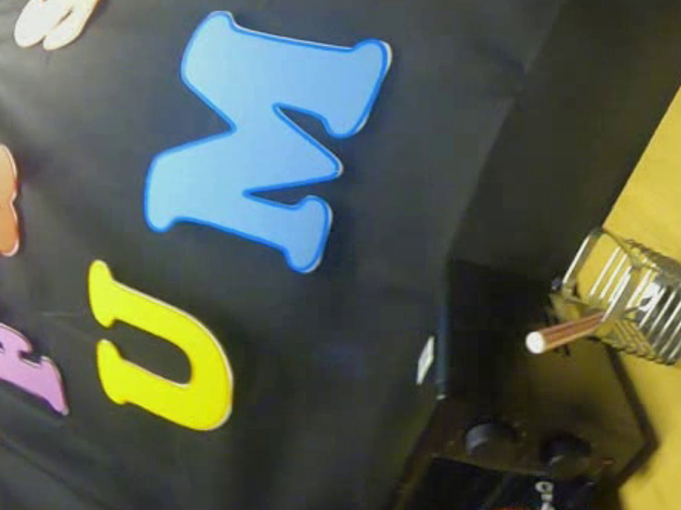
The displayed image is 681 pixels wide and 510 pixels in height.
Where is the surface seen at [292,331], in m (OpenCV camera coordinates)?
(-0.074, 0.125, 0.731)

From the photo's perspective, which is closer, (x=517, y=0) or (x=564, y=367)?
(x=564, y=367)

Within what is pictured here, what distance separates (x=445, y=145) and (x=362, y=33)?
0.660 feet

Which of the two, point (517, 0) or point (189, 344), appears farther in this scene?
point (189, 344)

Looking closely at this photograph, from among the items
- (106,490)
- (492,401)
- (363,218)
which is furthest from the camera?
(106,490)

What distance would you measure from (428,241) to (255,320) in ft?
0.969

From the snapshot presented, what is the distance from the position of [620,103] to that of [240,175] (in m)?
0.497

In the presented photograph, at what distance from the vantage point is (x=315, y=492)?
2.752 ft

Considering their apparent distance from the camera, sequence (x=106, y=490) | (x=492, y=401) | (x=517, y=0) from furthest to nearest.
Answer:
(x=106, y=490) → (x=517, y=0) → (x=492, y=401)

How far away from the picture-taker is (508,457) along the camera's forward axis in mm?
306

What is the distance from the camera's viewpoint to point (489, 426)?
0.303 metres

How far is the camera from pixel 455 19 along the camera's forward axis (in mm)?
529

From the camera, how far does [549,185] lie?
55.0 cm

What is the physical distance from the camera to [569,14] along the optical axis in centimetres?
47.8

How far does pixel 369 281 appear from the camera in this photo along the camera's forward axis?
672 mm

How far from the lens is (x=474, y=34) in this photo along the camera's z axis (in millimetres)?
529

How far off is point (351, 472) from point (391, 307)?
14.98 inches

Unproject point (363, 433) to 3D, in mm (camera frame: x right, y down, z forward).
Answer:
(26, 328, 762)

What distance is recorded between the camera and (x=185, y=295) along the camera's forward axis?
0.759m

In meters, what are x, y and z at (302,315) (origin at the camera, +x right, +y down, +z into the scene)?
(-0.058, 0.097, 0.718)

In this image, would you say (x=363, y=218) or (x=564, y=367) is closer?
(x=564, y=367)

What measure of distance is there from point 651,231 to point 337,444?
2.062 ft

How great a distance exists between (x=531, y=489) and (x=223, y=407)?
58.9cm
